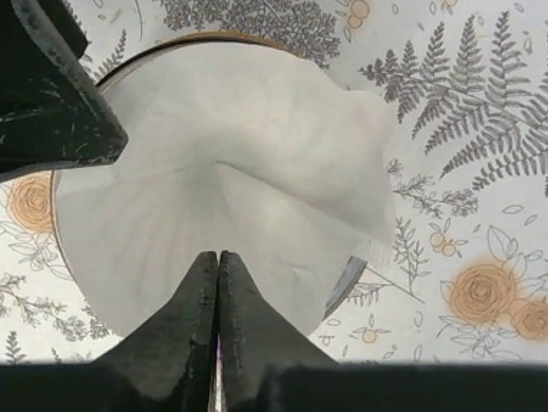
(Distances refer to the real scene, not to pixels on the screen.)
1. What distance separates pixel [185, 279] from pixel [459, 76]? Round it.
27 cm
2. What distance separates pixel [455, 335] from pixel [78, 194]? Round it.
29 cm
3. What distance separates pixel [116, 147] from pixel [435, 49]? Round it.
23 cm
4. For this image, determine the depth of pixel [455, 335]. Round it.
38 cm
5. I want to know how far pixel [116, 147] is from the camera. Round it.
17 cm
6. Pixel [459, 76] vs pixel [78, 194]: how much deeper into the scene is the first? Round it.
17 cm
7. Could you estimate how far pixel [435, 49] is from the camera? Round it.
34 cm
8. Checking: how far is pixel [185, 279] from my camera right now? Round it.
12 cm
